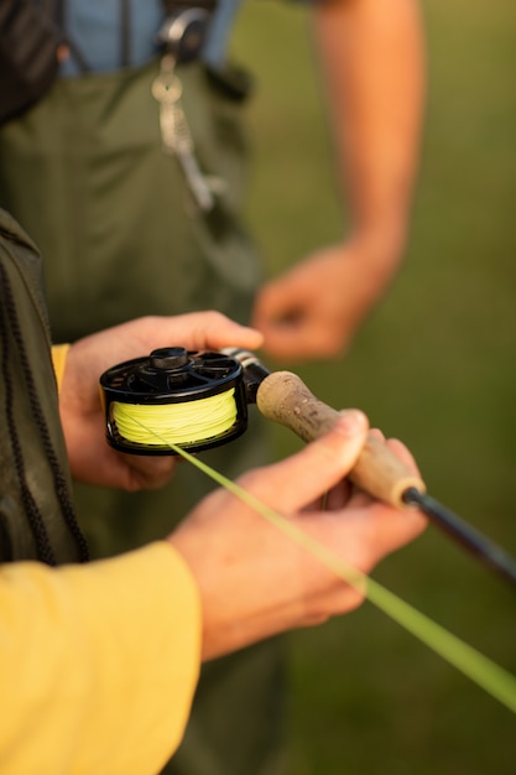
From this vantage point, how far off is the fishing reel at pixel (175, 401)?
Answer: Around 1117 mm
open gripper how much for the fishing reel at pixel (175, 401)?
Answer: Around 93 mm
